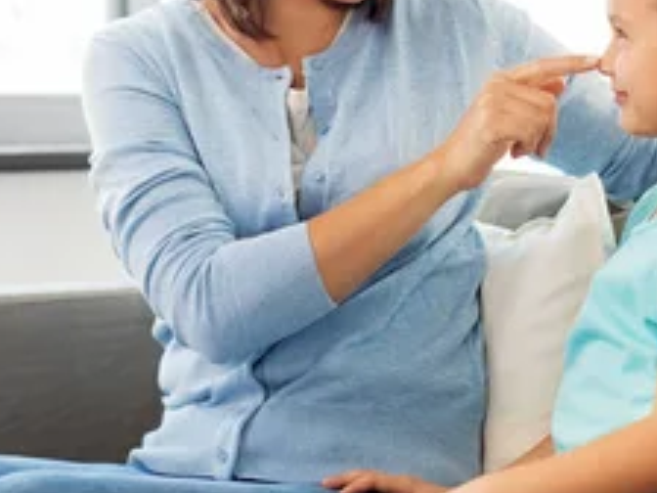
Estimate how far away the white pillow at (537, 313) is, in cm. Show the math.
Edge pixels: (511, 170), (517, 461)
Physical size ≈ 25.4 cm
Size in pixels = √((517 - 511)² + (461 - 170)²) = 291 px
Focal length ≈ 2420 px
Distance = focal length × physical size / size in pixels = 2420 × 25.4 / 291 = 211.2 cm
